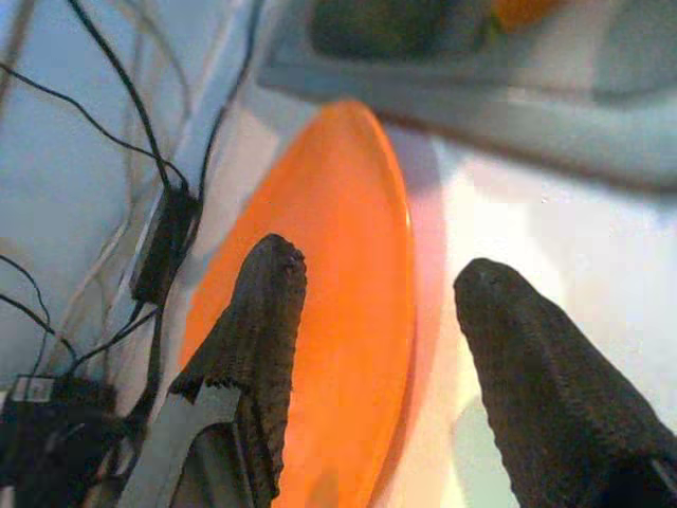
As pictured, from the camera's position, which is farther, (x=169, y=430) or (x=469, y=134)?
(x=469, y=134)

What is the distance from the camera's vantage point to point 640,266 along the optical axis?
107 mm

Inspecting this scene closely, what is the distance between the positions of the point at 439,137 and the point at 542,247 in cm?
6.9

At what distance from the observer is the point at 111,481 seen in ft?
1.214

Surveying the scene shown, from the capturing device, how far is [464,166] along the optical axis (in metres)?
0.163

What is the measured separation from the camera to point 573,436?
60 millimetres

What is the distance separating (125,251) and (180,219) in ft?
0.318

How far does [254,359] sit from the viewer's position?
68mm

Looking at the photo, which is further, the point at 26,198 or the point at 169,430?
the point at 26,198

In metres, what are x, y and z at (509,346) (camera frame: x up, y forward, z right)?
(-0.016, 0.078, 0.031)

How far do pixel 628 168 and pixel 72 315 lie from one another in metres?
0.582

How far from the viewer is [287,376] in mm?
82

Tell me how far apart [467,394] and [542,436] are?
7.0cm

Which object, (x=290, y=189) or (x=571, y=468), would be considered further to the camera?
(x=290, y=189)

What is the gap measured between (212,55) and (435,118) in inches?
15.03

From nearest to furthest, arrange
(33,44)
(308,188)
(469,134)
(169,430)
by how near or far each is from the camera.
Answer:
(169,430), (469,134), (308,188), (33,44)

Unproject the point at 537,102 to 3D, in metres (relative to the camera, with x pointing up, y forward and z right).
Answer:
(0.053, 0.142, 0.066)

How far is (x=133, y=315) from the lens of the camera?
51.5 centimetres

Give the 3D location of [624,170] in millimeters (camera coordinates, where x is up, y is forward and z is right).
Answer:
(24, 112, 75)

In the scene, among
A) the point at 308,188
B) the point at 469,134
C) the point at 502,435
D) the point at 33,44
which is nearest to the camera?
the point at 502,435

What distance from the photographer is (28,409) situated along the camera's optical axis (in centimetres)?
46.7

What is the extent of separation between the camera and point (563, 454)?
62 mm

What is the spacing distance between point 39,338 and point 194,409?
57.9 cm
